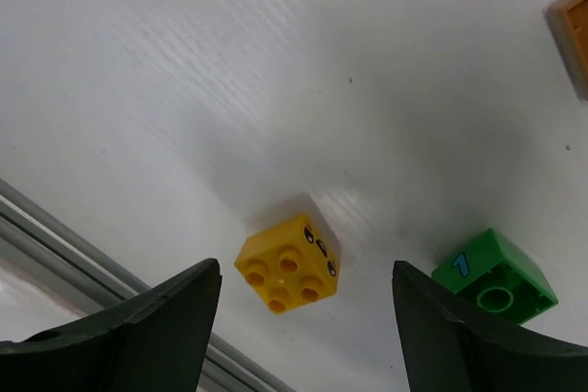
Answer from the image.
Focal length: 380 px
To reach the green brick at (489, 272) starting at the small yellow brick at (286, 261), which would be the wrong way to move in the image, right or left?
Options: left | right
left

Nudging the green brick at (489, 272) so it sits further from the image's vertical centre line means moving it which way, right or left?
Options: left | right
right

